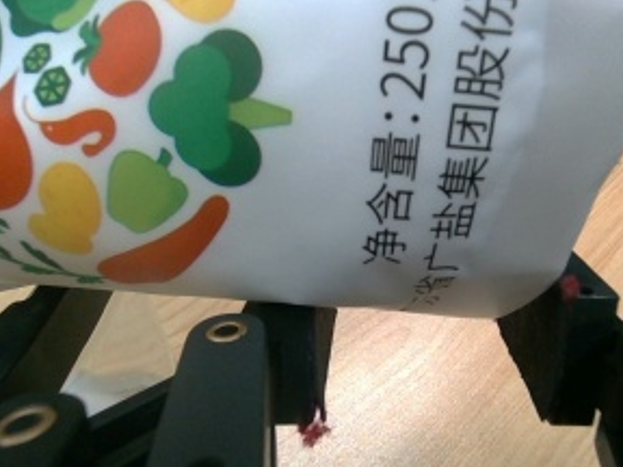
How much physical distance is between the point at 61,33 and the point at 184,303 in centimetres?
16.1

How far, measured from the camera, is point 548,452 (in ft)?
0.464

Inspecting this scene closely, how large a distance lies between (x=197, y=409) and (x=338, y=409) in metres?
0.118

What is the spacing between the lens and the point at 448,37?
1.97 inches

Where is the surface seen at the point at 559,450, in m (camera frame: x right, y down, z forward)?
(0.080, 0.071, 0.141)

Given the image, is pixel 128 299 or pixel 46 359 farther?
pixel 128 299

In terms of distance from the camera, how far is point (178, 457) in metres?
0.049

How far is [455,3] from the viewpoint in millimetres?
49

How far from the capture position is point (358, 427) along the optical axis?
0.514ft

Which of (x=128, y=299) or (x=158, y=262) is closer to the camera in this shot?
(x=158, y=262)

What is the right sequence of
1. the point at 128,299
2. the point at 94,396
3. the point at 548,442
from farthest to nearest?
the point at 128,299 → the point at 94,396 → the point at 548,442

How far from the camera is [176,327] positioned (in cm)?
20.0

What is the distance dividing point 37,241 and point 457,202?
5.7cm

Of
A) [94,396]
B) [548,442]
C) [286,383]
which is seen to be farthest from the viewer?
[94,396]

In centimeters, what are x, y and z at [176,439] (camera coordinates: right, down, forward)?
(-1.4, 2.2, 5.1)

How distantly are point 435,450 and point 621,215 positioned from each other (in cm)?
17.3

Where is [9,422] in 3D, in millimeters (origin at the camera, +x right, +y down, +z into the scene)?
(-34, 21, 57)

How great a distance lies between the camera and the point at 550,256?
61 mm

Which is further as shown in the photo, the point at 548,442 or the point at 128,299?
the point at 128,299

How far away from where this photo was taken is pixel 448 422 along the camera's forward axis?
6.06 inches

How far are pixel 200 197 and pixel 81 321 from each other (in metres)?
0.043

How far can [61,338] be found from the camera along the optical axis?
8.4 cm

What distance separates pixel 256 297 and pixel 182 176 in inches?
0.82
